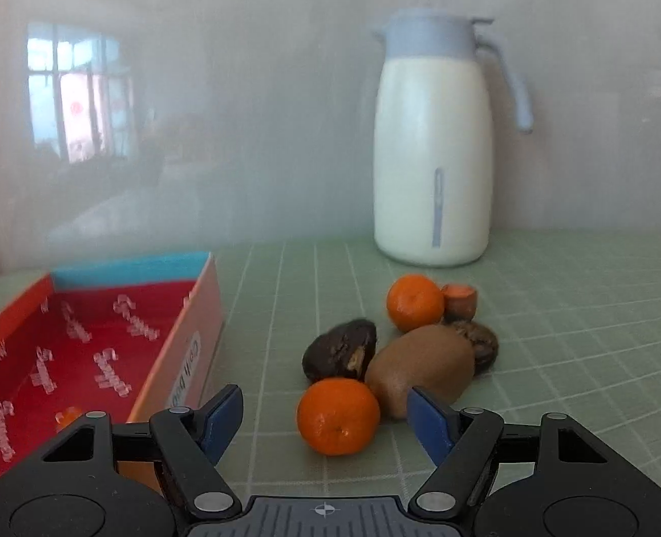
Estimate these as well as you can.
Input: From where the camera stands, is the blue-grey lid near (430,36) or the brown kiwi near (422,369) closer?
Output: The brown kiwi
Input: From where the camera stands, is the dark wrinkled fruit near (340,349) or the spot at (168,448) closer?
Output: The spot at (168,448)
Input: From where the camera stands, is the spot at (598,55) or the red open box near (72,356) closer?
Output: The red open box near (72,356)
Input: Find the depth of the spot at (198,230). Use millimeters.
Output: 480 mm
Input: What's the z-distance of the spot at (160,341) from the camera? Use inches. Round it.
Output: 10 in
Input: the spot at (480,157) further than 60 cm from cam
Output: No
